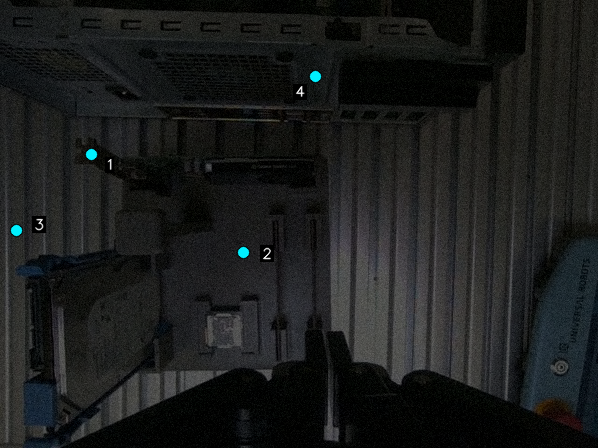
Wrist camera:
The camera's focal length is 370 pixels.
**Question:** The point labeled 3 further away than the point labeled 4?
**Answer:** Yes.

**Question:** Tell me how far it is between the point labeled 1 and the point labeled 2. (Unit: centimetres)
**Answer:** Estimated: 16.5 centimeters.

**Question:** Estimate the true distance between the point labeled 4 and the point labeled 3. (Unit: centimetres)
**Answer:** My estimate is 34.7 centimeters.

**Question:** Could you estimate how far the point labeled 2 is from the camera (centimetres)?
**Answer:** About 36.9 centimeters.

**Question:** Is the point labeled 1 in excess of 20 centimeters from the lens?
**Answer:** Yes.

